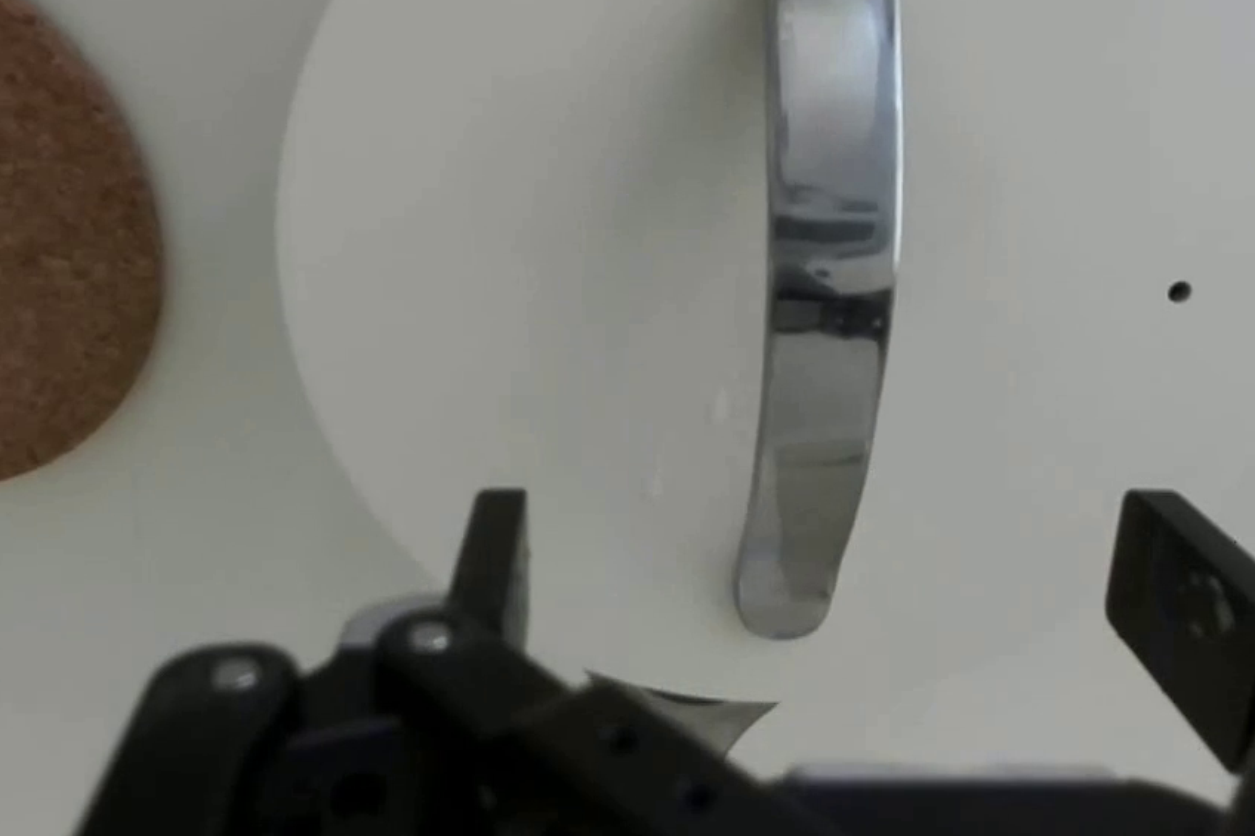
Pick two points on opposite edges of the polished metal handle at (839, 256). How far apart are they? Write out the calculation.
Real size: about 2.0 cm
Edges: (769, 253), (896, 259)
Apparent size = sqrt((896 - 769)^2 + (259 - 253)^2) = 127 px
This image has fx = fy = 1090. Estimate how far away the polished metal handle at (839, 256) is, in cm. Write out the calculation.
Distance from the camera = focal length * real size / apparent size = 1090 * 2.0 / 127 = 17.2 cm
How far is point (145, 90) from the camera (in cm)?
31.7
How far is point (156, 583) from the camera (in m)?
0.40
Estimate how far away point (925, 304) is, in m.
0.21
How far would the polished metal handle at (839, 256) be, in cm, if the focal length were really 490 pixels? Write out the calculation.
Distance from the camera = focal length * real size / apparent size = 490 * 2.0 / 127 = 7.7 cm
